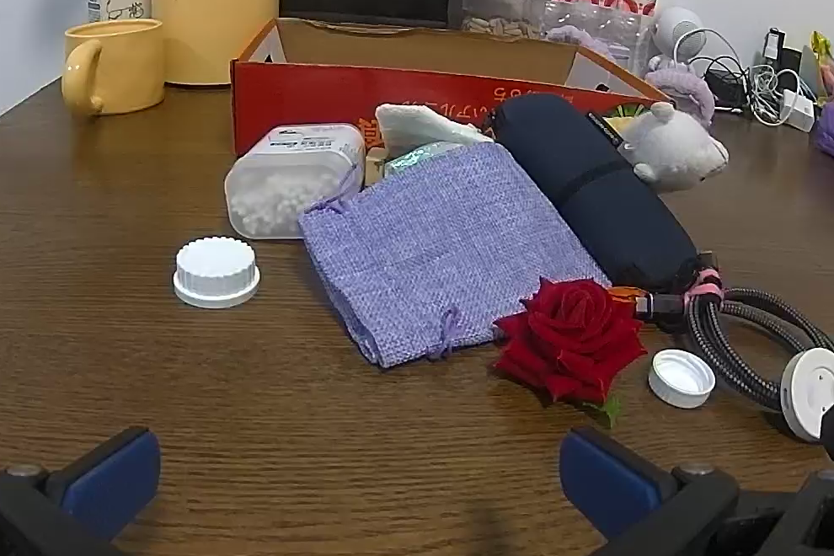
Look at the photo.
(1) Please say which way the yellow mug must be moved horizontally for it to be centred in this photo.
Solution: Right
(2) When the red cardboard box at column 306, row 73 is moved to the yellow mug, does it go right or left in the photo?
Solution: Left
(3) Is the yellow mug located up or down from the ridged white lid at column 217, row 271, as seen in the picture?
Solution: Up
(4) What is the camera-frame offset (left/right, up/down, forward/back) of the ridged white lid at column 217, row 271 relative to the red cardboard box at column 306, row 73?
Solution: Left by 0.027 m / down by 0.133 m / back by 0.128 m
